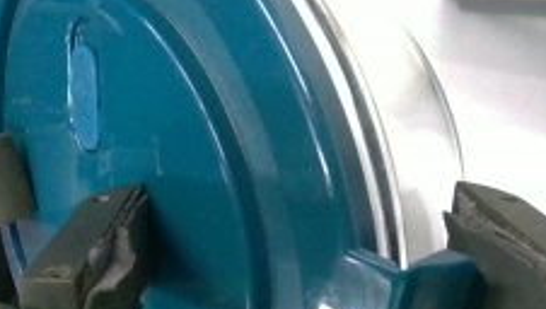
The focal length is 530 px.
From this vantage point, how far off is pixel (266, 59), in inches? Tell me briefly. The depth of pixel (266, 59) is 3.1 inches.
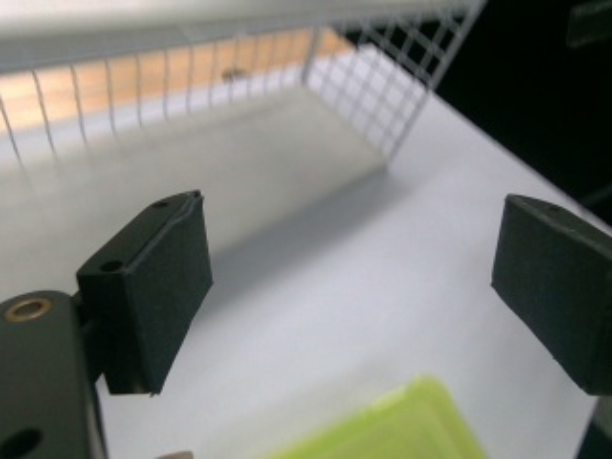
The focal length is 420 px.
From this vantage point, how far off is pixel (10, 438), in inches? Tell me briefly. The depth of pixel (10, 438) is 1.8 inches.
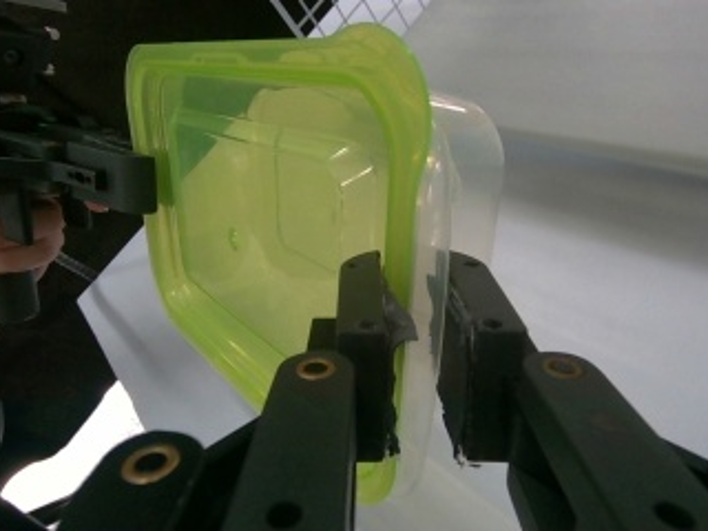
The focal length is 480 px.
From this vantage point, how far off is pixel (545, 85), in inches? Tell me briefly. The depth of pixel (545, 85) is 11.6 inches.
